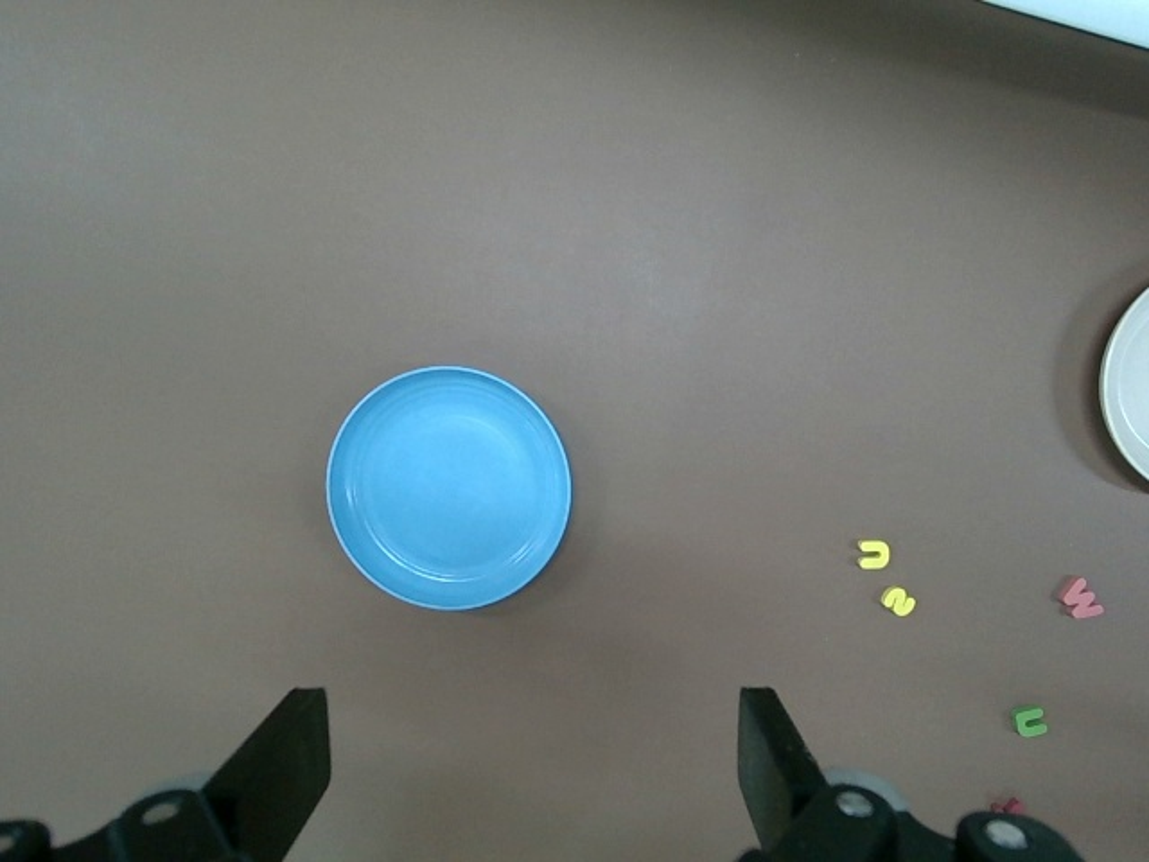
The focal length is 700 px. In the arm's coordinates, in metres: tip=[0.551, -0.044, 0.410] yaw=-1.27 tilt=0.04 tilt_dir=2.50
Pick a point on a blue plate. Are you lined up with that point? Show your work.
Blue plate: pixel (449, 471)
Going straight down, the gripper lands at: (582, 458)
Error right in the image ~ -0.111 m
Error up in the image ~ -0.007 m
Image right, in the arm's axes = (cos(yaw), sin(yaw)) = (cos(-1.27), sin(-1.27)) = (0.296, -0.955)
Image up, in the arm's axes = (-sin(yaw), cos(yaw)) = (0.955, 0.296)
Move = error right * image right + error up * image up = -0.111 * (0.296, -0.955) + (-0.007) * (0.955, 0.296) = (-0.040, 0.104) m
Goal = tip + move = (0.551, -0.044) + (-0.040, 0.104) = (0.511, 0.060) m
Distance to move = sqrt((-0.040)**2 + 0.104**2) = 0.111 m
Lined up (within 0.02 m)? 0.111 >= 0.02, so no
